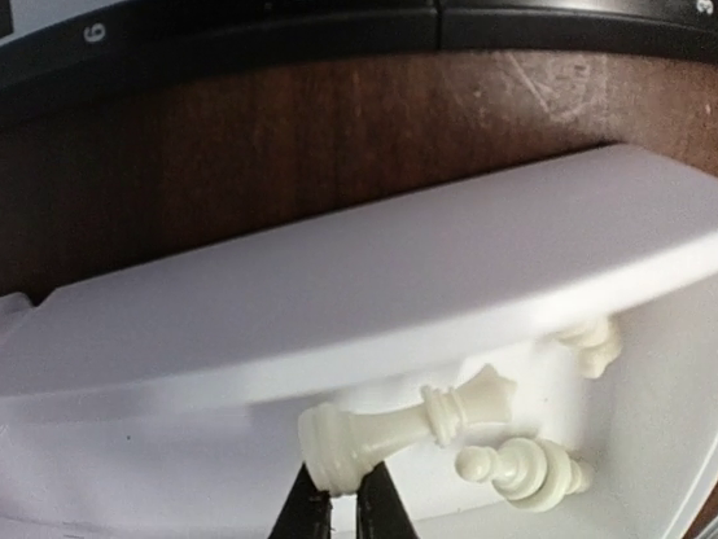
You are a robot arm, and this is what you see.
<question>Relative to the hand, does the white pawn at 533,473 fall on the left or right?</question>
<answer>Right</answer>
